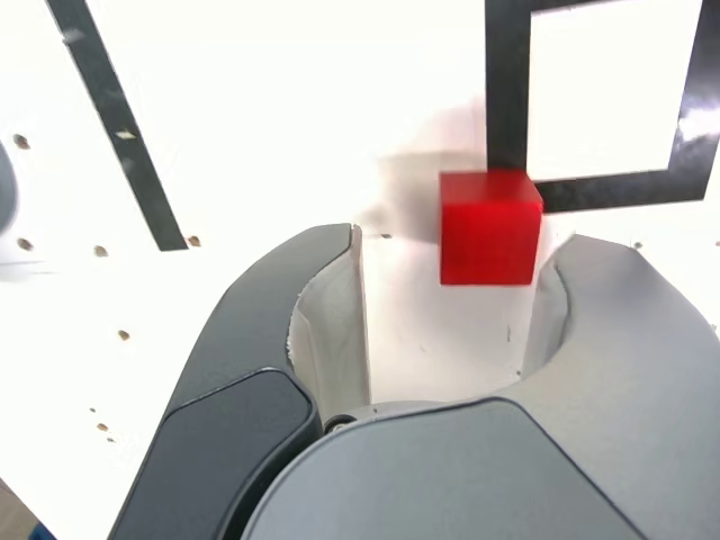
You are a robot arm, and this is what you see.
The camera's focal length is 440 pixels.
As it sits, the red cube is 4.2 centimetres tall.
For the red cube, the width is 3.9 centimetres.
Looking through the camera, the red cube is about 17.8 centimetres away.
